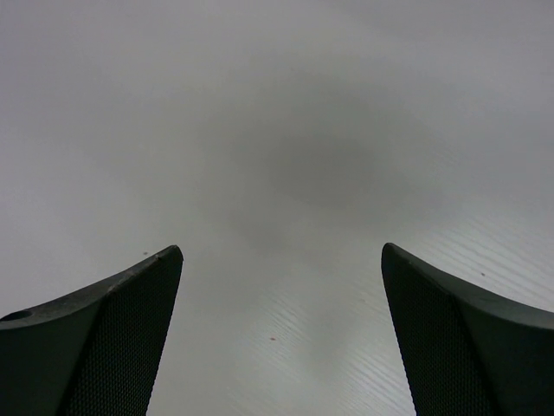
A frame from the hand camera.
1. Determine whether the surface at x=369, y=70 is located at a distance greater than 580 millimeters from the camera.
no
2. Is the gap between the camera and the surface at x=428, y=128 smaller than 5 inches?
no
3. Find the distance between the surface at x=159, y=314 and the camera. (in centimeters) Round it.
12 centimeters
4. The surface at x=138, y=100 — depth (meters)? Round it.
0.32 meters
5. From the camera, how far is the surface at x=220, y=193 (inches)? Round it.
12 inches
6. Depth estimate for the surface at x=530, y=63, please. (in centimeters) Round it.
28 centimeters
